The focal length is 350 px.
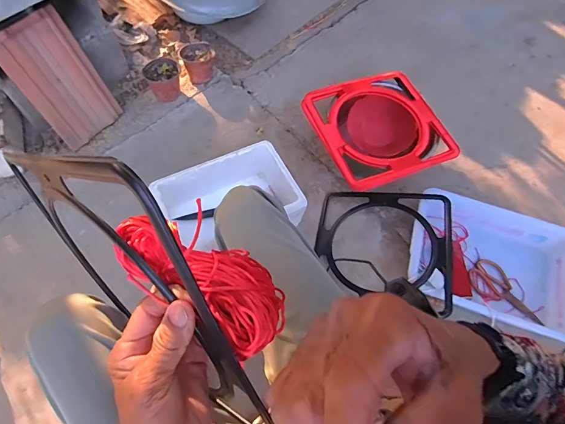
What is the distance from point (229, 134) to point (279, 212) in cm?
66.9

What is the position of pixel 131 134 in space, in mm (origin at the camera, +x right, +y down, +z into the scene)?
(-481, -245, 1094)

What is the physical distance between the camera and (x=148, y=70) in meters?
1.137

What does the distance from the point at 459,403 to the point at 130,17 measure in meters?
1.650

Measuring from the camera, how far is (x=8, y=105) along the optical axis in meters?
1.026

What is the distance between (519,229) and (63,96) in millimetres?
1342

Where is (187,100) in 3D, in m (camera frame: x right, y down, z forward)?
(-0.324, -0.378, 1.183)

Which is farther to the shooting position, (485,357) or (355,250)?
(355,250)

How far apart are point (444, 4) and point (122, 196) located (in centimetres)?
136.9

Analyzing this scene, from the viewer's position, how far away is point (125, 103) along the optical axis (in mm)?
1183

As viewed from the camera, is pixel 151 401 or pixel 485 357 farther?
pixel 485 357

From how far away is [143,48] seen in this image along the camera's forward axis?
131.3 cm

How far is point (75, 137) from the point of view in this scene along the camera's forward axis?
1.037m

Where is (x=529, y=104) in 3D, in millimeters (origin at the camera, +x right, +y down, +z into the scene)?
(859, -375, 1306)

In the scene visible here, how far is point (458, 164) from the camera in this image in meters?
1.160

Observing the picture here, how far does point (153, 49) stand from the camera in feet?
4.340

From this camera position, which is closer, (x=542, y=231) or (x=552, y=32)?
(x=542, y=231)

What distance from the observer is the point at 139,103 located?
1176 millimetres

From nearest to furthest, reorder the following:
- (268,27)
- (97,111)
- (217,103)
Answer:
(97,111), (217,103), (268,27)

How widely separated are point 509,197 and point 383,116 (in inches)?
17.67

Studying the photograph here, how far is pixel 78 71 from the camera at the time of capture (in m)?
1.000

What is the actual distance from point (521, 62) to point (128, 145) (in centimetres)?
146.3

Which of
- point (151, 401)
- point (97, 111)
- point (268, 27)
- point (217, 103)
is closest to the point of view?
point (151, 401)
